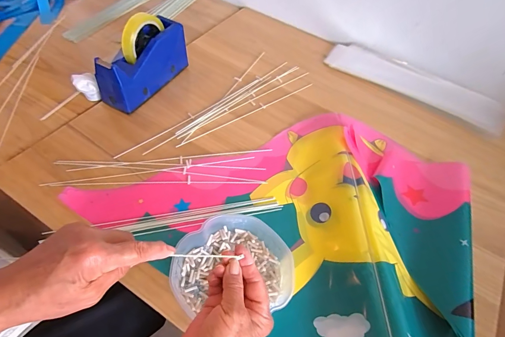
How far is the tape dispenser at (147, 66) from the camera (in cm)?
57.7
